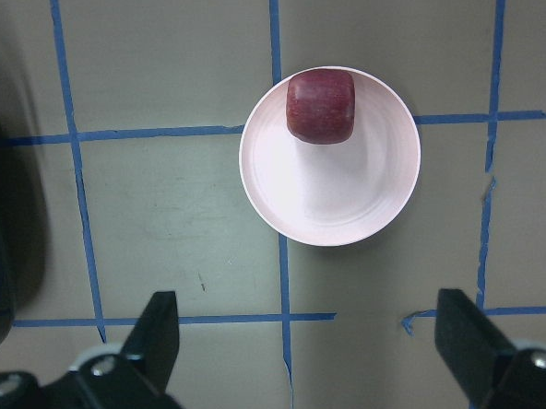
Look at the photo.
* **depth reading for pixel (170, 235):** 52.4 centimeters
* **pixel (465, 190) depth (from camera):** 49.6 centimeters
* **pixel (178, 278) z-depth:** 53.7 centimeters
